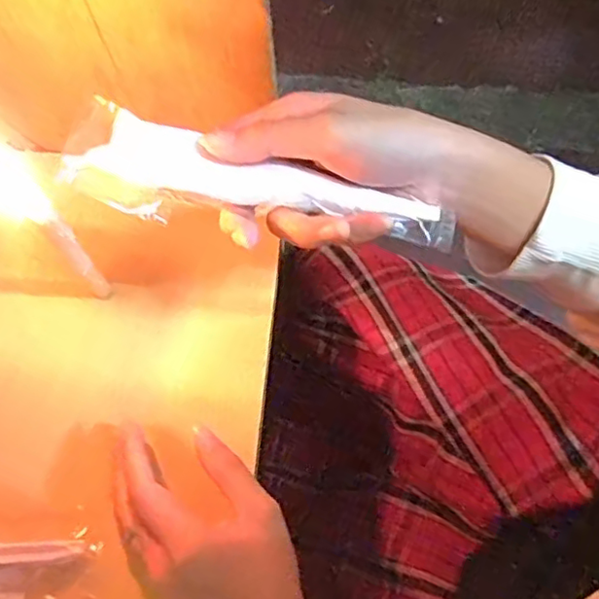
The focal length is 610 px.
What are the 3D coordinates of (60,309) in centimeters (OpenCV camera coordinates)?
(-16.4, 0.7, 41.8)

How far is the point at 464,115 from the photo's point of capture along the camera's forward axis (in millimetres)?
1180

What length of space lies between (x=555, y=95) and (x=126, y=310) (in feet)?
3.26

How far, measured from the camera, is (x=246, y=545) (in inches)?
12.80

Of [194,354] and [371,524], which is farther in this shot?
[371,524]

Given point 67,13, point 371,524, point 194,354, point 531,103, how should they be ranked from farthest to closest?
1. point 531,103
2. point 371,524
3. point 194,354
4. point 67,13

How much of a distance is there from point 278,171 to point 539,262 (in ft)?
0.50

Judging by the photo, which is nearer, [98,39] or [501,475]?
[98,39]

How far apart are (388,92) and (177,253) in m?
0.88

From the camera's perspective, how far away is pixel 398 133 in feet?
0.94

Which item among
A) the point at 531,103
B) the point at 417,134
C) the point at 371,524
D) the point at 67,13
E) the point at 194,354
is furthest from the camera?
the point at 531,103

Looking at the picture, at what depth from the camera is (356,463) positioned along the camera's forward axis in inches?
22.33

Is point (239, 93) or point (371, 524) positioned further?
point (371, 524)

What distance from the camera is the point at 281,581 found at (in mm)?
325

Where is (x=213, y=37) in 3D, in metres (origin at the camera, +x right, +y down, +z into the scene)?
(-0.048, -0.147, 0.341)

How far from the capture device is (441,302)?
0.52 metres

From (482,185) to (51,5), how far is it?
25.0cm

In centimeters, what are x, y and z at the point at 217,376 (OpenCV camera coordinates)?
(-5.5, 5.2, 40.9)

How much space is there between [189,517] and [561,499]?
0.854 feet

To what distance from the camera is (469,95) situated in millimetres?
1153

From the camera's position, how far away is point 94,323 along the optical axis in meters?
0.42

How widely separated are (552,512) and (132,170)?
0.36 m

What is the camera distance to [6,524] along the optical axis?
0.37 m
